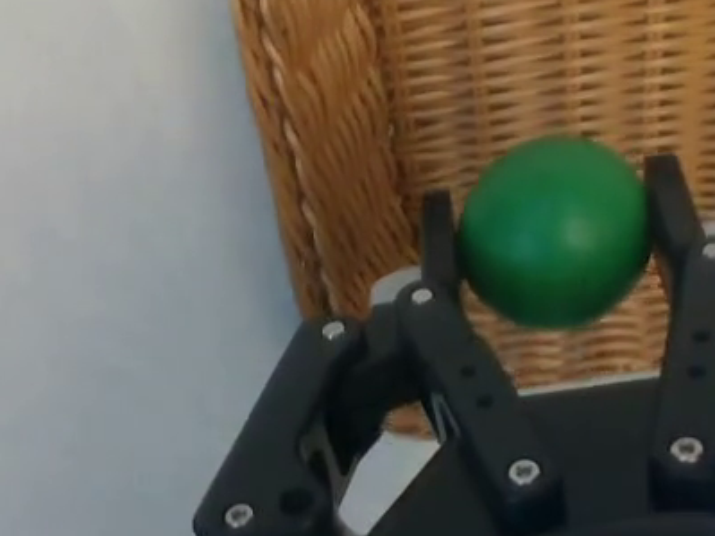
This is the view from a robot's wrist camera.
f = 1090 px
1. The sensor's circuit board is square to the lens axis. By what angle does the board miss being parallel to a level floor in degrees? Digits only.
33
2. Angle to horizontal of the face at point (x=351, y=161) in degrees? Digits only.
71
